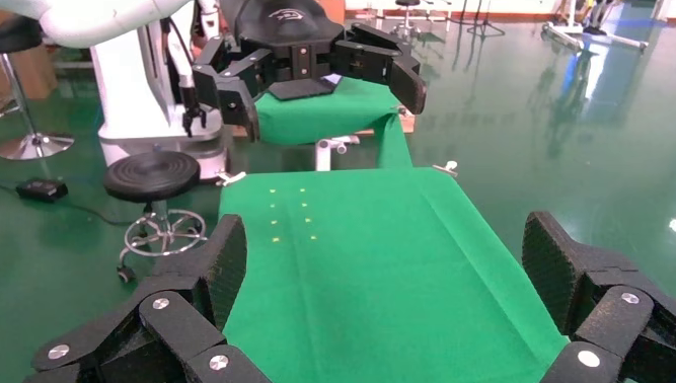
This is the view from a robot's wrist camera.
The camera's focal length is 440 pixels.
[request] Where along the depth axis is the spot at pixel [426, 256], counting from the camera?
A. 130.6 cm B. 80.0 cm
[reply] B.
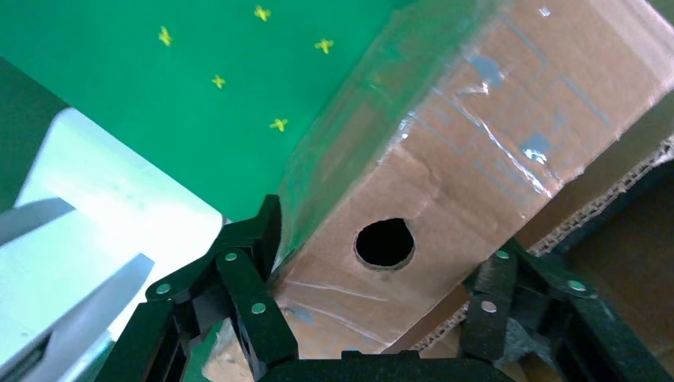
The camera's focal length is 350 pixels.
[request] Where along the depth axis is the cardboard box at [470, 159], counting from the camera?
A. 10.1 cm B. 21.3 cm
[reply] A.
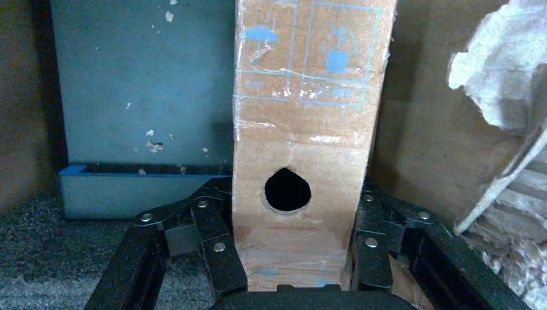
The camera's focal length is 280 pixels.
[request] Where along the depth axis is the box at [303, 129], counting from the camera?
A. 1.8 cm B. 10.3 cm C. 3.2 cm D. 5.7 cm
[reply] B.
